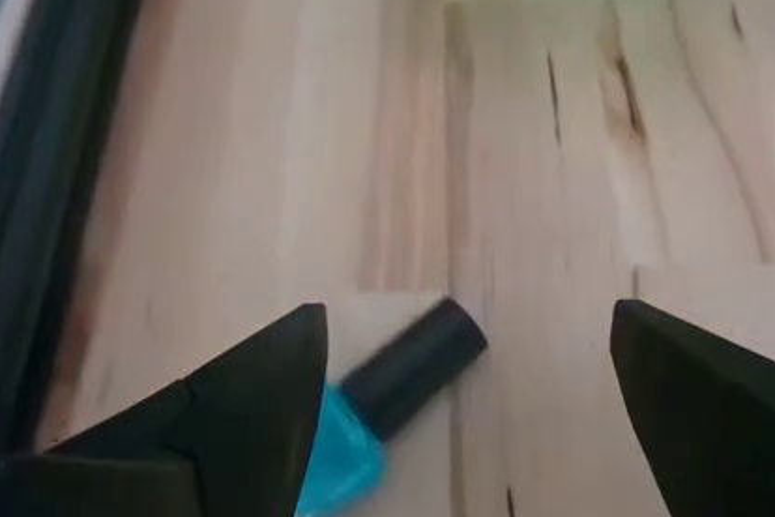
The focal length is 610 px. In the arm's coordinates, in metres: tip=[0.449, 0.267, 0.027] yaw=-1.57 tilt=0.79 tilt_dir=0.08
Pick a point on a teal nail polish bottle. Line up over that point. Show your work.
Teal nail polish bottle: pixel (352, 433)
Going straight down, the gripper lands at: (478, 358)
Offset right in the image ≈ -0.027 m
Offset up in the image ≈ -0.017 m
Image right, in the arm's axes = (cos(yaw), sin(yaw)) = (cos(-1.57), sin(-1.57)) = (0.001, -1.000)
Image up, in the arm's axes = (-sin(yaw), cos(yaw)) = (1.000, 0.001)
Move = offset right × image right + offset up × image up = -0.027 × (0.001, -1.000) + (-0.017) × (1.000, 0.001) = (-0.017, 0.027) m
Target = tip + move = (0.449, 0.267) + (-0.017, 0.027) = (0.432, 0.294) m
Distance to move = √((-0.017)² + 0.027²) = 0.032 m
Lined up before the move (within 0.02 m)? 0.032 ≥ 0.02, so no
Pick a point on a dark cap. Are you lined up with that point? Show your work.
Dark cap: pixel (418, 354)
Going straight down, the gripper lands at: (478, 358)
Offset right in the image ≈ -0.013 m
Offset up in the image ≈ 0.000 m
Image right, in the arm's axes = (cos(yaw), sin(yaw)) = (cos(-1.57), sin(-1.57)) = (0.001, -1.000)
Image up, in the arm's axes = (-sin(yaw), cos(yaw)) = (1.000, 0.001)
Move = offset right × image right + offset up × image up = -0.013 × (0.001, -1.000) + 0.000 × (1.000, 0.001) = (0.000, 0.013) m
Target = tip + move = (0.449, 0.267) + (0.000, 0.013) = (0.449, 0.280) m
Distance to move = √(0.000² + 0.013²) = 0.013 m
Lined up (within 0.02 m)? 0.013 < 0.02, so yes
